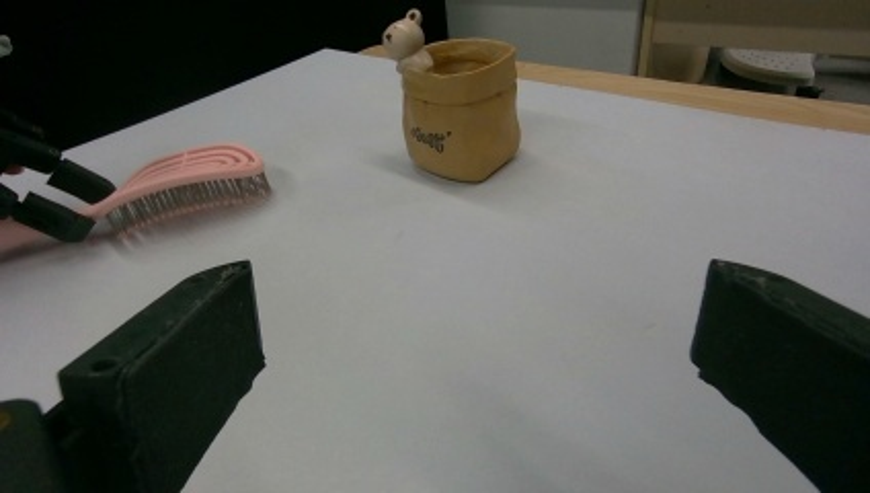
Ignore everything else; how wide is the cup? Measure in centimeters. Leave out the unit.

7.7

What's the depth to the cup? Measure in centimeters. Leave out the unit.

27.7

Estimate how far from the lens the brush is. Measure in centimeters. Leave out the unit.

32.2

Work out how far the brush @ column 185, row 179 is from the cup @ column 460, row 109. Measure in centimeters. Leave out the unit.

20.5

